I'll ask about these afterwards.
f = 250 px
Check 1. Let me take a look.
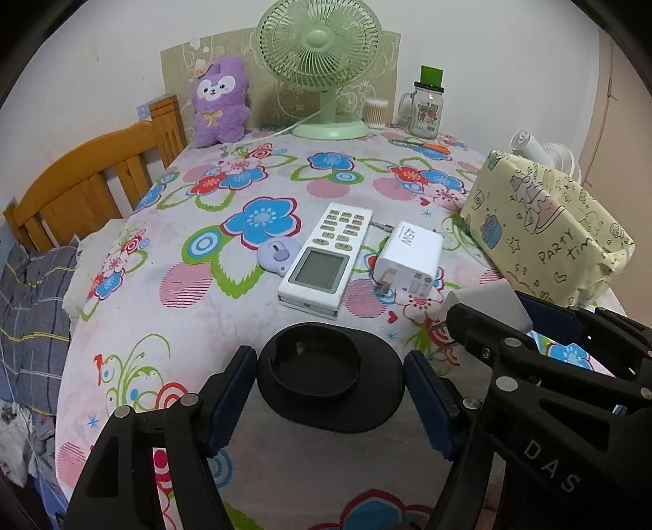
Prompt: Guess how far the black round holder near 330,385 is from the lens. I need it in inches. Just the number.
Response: 4.1

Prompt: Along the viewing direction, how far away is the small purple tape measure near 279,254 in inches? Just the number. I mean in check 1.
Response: 8.0

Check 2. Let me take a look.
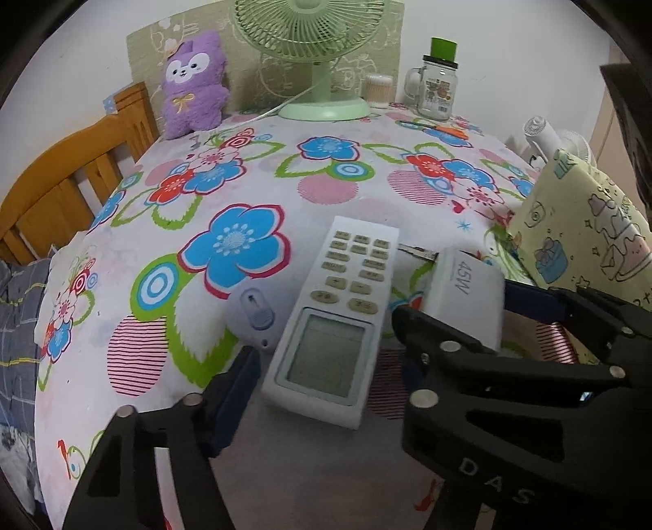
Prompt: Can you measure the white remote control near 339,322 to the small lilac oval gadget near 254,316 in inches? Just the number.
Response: 1.7

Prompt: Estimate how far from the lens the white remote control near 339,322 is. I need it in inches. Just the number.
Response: 4.5

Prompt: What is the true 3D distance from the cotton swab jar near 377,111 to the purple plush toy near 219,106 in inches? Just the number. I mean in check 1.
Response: 14.2

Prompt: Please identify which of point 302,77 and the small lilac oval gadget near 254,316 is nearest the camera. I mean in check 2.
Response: small lilac oval gadget near 254,316

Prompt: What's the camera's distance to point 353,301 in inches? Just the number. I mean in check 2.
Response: 4.7

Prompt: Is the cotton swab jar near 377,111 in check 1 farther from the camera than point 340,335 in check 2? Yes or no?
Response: yes

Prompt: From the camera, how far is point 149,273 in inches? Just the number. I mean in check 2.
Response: 6.1

